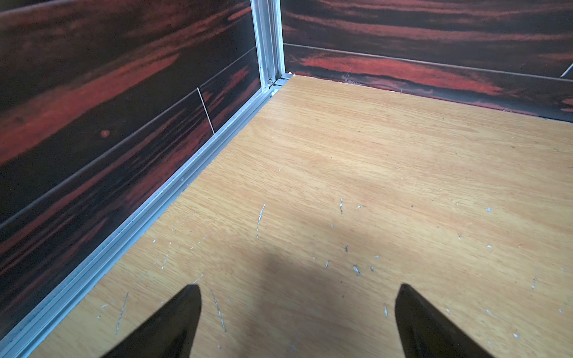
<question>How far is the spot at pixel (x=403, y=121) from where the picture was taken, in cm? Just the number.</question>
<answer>30.4</answer>
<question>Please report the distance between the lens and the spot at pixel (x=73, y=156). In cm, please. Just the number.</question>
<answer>20.1</answer>
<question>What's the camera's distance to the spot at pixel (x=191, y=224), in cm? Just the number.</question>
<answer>20.9</answer>
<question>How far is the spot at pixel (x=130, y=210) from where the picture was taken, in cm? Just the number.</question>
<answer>26.9</answer>
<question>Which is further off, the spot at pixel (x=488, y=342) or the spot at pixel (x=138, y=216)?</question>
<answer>spot at pixel (x=138, y=216)</answer>
